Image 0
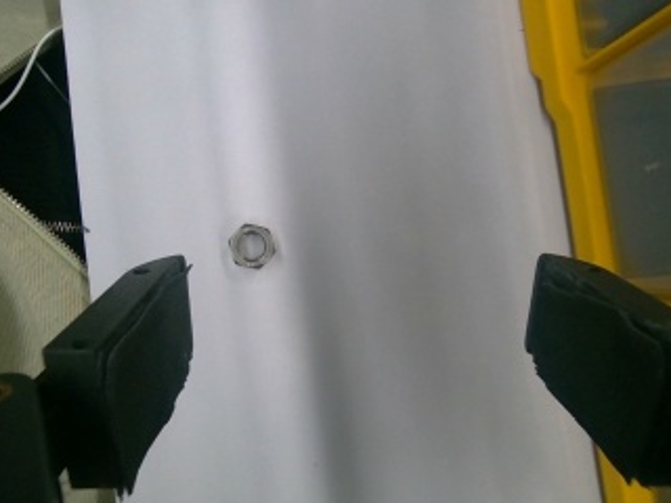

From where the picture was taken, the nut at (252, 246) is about 232 mm away.
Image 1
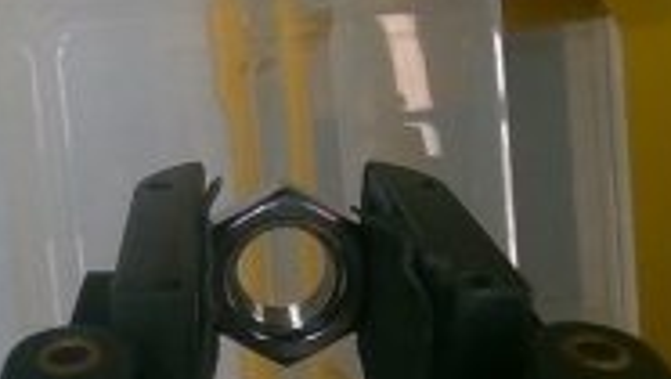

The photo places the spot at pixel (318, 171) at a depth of 263 mm.
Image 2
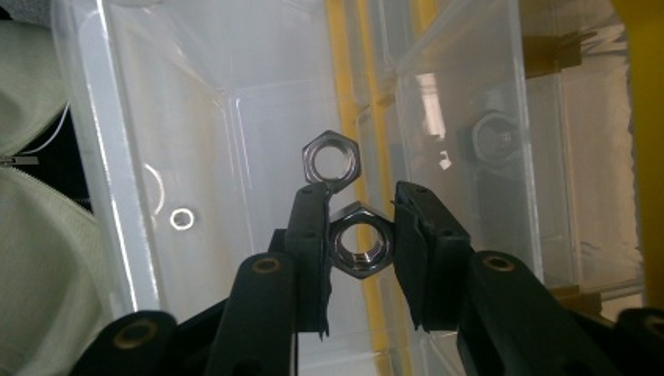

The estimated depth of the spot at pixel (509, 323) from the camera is 55 mm.
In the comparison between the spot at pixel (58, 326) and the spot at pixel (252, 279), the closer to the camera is the spot at pixel (252, 279).
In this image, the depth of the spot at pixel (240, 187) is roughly 342 mm.
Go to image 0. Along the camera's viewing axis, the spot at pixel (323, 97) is 243 mm out.
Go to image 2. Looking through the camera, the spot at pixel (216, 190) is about 340 mm away.
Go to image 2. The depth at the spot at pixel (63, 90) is 357 mm.
